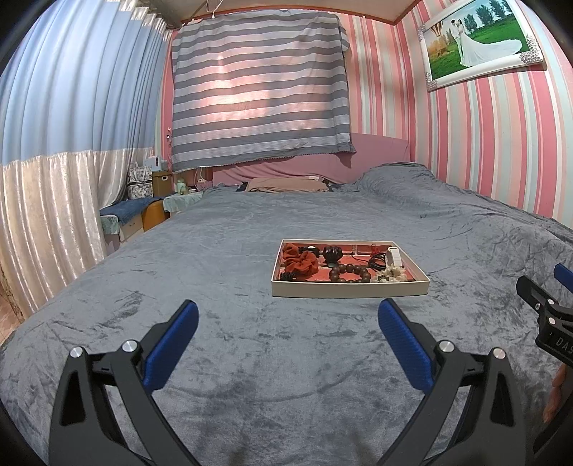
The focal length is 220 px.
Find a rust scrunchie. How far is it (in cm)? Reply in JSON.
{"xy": [300, 264], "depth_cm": 49.2}
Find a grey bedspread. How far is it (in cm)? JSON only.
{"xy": [251, 358], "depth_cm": 26.5}
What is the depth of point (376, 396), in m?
0.193
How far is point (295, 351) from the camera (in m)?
0.279
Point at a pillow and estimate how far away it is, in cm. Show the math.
Location: (287, 185)
Opposite edges: (246, 184), (325, 184)
Apparent size = 325 - 246 = 79 px
True size ≈ 67.1 cm
Depth = focal length * true size / apparent size = 220 * 67.1 / 79 = 186.9 cm
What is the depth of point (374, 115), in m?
1.933
